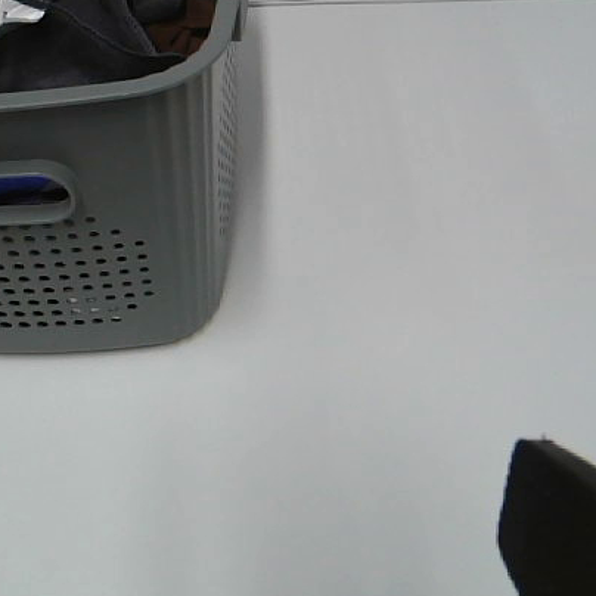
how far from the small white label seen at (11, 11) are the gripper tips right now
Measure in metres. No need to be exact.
0.37 metres
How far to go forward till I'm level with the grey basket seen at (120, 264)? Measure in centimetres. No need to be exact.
25 centimetres
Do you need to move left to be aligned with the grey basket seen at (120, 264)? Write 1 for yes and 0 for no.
1
